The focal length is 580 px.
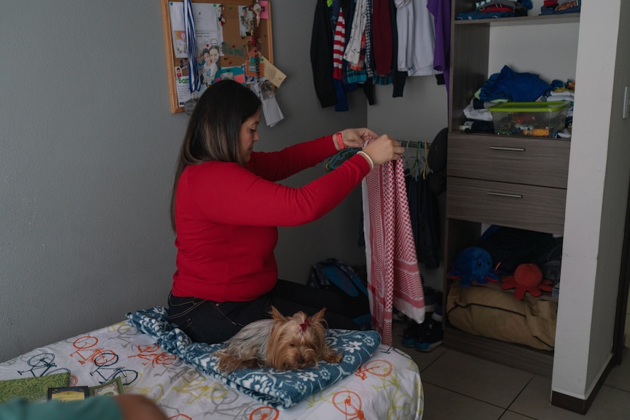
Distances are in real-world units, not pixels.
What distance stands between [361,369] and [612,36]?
1434mm

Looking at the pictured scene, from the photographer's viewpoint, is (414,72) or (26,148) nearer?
(26,148)

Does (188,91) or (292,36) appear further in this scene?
(292,36)

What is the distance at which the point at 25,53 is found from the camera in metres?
2.12

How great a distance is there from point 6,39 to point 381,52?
5.87 ft

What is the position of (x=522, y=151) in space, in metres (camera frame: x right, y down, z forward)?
(0.91, -0.26, 2.58)

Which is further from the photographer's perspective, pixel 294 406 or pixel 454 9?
pixel 454 9

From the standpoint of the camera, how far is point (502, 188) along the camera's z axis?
2680mm

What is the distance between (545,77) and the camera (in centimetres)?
289

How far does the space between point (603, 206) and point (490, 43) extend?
46.2 inches

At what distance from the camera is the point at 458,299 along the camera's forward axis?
2938 millimetres

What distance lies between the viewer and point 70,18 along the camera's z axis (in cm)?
222

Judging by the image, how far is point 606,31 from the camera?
205 cm

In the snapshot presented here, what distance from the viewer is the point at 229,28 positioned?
2771 mm

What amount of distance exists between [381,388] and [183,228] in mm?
850

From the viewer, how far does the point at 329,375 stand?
64.7 inches

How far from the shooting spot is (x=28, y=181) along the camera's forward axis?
85.0 inches

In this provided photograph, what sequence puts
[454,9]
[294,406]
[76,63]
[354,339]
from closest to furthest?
[294,406], [354,339], [76,63], [454,9]

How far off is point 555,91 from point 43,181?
2215mm

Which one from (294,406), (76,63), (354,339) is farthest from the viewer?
(76,63)

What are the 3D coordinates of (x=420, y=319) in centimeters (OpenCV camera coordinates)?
(41, 42, 225)

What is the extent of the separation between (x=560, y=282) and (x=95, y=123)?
1.97 meters

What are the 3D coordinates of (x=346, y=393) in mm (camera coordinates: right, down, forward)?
(88, 510, 1626)
